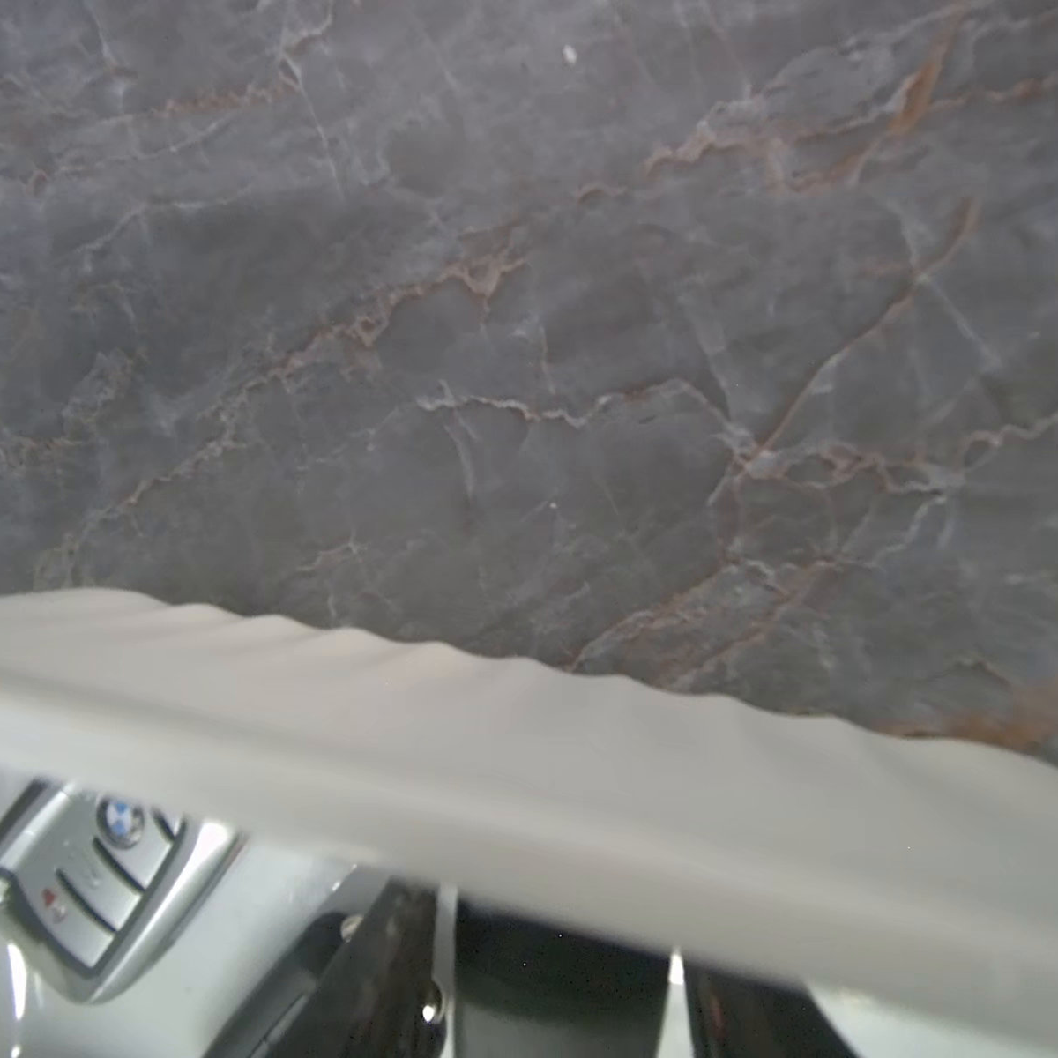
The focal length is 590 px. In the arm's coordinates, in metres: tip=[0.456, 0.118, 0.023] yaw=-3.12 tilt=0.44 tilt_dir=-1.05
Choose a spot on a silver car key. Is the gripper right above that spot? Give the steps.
Silver car key: at (91, 875)
Where the gripper would land: (562, 864)
Offset right in the image ~ -0.092 m
Offset up in the image ~ -0.014 m
Image right, in the arm's axes = (cos(yaw), sin(yaw)) = (cos(-3.12), sin(-3.12)) = (-1.000, -0.022)
Image up, in the arm's axes = (-sin(yaw), cos(yaw)) = (0.022, -1.000)
Move = offset right * image right + offset up * image up = -0.092 * (-1.000, -0.022) + (-0.014) * (0.022, -1.000) = (0.092, 0.016) m
Goal = tip + move = (0.456, 0.118) + (0.092, 0.016) = (0.548, 0.134) m
Distance to move = sqrt(0.092**2 + 0.016**2) = 0.093 m
Lined up (within 0.02 m)? 0.093 >= 0.02, so no
